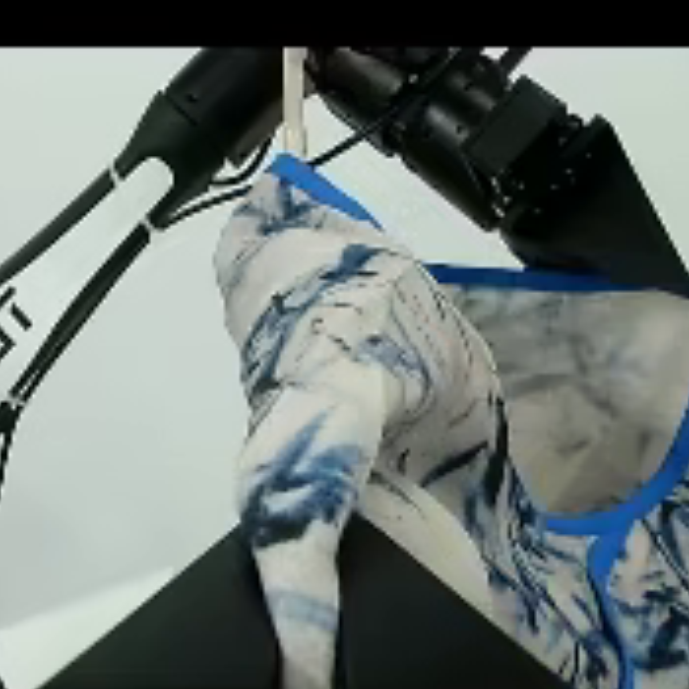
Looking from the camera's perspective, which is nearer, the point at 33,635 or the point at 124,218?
the point at 124,218

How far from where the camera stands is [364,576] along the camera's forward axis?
0.389ft

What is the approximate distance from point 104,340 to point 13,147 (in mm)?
229

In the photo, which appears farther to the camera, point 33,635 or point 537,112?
point 33,635

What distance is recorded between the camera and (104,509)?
1.082 meters

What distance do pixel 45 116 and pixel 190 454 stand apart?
41.7cm

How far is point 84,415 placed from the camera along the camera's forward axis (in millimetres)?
1044

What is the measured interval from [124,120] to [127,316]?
21.6cm

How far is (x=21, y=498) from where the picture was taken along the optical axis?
1055mm

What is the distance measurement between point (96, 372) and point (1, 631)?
1.173 feet

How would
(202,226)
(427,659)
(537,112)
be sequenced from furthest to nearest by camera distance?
(202,226), (537,112), (427,659)

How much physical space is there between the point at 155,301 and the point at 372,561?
36.69 inches

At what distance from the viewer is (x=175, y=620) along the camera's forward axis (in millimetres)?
109

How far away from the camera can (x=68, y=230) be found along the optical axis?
51.0 cm

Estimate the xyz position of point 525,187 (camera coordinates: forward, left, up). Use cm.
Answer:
(47.0, -9.1, 7.9)

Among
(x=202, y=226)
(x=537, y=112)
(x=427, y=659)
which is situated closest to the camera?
(x=427, y=659)

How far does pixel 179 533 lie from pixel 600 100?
28.46 inches

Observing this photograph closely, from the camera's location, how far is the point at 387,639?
0.103 metres

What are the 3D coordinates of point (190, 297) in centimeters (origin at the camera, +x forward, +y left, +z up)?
(103.8, 17.6, 5.4)

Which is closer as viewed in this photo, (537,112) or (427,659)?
(427,659)

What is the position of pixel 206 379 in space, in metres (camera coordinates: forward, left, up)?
(1.069, 0.164, -0.042)

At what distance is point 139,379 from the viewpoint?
3.441 ft

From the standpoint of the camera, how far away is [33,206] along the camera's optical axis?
3.086ft
